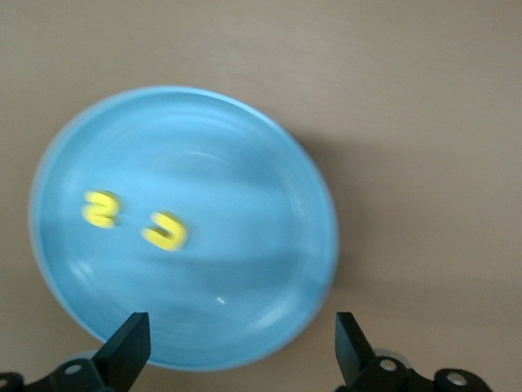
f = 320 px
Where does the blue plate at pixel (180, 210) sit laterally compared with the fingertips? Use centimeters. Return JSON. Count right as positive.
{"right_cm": -4.6}
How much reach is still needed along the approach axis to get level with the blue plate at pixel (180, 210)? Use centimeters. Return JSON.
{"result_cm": 5.6}
